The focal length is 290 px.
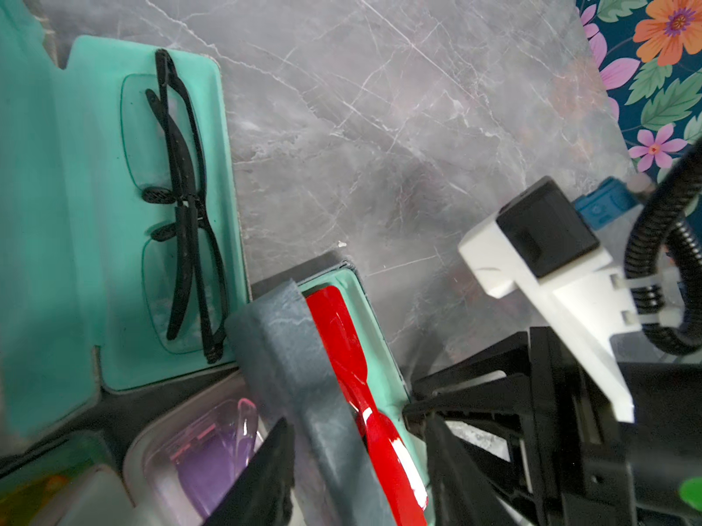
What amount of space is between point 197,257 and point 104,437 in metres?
0.085

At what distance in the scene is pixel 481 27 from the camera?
30.3 centimetres

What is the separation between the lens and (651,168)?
0.426m

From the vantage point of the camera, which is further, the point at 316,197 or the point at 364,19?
the point at 364,19

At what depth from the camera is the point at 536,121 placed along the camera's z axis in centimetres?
31.5

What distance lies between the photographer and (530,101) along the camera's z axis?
317mm

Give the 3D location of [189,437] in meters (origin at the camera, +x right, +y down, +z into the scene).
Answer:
(-0.075, 0.077, 0.142)

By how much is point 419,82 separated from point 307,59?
100mm

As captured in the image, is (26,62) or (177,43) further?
(177,43)

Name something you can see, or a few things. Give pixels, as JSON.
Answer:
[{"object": "raised lid", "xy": [284, 346]}]

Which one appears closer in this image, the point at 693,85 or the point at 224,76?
the point at 224,76

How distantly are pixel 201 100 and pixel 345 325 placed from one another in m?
0.146

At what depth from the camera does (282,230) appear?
0.619 ft

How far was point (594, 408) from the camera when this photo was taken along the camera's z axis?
10.5 centimetres

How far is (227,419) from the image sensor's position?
5.79 inches

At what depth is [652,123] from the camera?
1.349 feet

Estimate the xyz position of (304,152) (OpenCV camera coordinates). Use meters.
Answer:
(-0.031, -0.071, 0.203)

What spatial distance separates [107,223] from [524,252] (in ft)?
0.626
